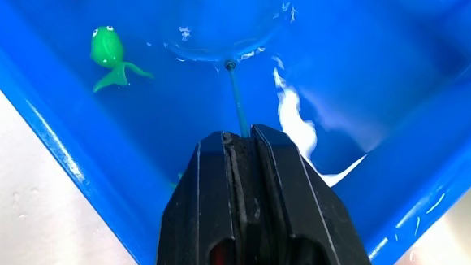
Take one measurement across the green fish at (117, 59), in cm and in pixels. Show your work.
True size ~ 2.9 cm
Edge pixels: (110, 26), (123, 85)
Size in the image = sqrt((123 - 110)**2 + (85 - 26)**2) = 60 px
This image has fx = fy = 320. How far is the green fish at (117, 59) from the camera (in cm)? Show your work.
Distance from the camera = focal length * true size / size in the image = 320 * 2.9 / 60 = 15.5 cm
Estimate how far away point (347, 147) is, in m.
0.154
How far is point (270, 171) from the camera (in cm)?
6.7
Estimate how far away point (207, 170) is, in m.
0.068
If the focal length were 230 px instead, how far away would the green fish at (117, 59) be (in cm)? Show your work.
Distance from the camera = focal length * true size / size in the image = 230 * 2.9 / 60 = 11.1 cm
